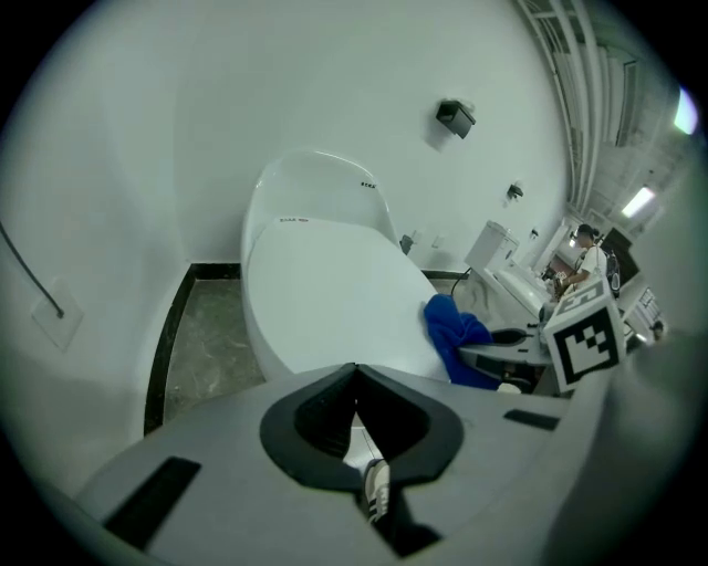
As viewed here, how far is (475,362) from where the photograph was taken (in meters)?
0.161

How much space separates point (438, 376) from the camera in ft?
0.625

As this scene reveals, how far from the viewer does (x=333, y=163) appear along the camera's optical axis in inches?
15.46

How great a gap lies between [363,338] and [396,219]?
0.869 m

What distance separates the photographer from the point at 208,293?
0.635 metres

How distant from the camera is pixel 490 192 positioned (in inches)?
40.01

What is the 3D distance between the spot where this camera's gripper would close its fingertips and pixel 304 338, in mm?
95

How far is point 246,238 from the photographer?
0.284m

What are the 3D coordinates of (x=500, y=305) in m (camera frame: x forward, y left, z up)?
(0.864, -0.940, -0.146)

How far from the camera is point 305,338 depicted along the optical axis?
180 mm

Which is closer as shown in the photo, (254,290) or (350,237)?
(254,290)

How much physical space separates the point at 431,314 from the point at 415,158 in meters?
0.834

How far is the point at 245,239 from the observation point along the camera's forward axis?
0.933 ft

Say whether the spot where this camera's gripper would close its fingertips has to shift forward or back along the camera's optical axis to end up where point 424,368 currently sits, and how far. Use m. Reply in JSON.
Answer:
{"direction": "forward", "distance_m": 0.083}

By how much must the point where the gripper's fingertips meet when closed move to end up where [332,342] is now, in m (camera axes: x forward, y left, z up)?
(0.079, 0.033, -0.016)

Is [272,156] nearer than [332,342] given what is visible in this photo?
No

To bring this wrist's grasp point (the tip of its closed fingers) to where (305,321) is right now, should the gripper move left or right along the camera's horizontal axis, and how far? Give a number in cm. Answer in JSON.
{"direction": "left", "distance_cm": 6.7}

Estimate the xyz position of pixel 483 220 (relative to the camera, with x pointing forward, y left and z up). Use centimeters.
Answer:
(121.3, -115.4, 55.7)

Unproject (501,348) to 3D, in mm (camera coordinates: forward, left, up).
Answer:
(140, -162, -72)

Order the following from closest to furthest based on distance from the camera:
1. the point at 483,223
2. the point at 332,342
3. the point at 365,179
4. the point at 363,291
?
1. the point at 332,342
2. the point at 363,291
3. the point at 365,179
4. the point at 483,223

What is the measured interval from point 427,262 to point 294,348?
1344 millimetres

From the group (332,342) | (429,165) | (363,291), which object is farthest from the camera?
(429,165)

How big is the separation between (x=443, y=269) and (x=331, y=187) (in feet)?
4.538

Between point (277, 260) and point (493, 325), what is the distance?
1.306 meters

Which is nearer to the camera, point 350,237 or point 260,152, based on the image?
point 350,237

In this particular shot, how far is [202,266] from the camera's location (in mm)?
647

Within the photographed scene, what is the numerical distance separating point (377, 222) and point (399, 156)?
0.463 m
